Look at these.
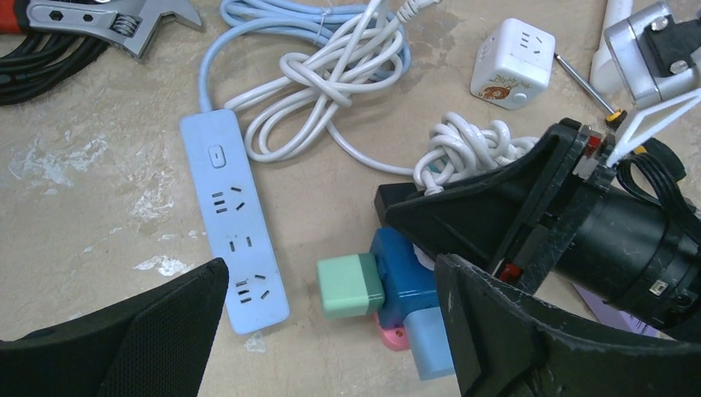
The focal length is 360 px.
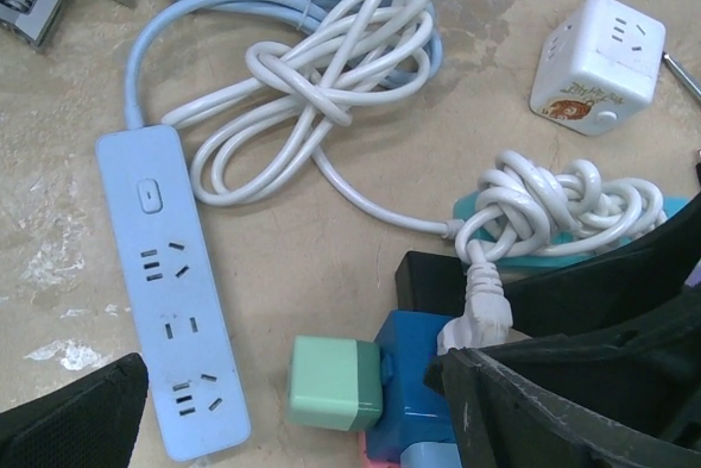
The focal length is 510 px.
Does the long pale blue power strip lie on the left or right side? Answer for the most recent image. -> Left
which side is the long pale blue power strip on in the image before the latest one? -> Left
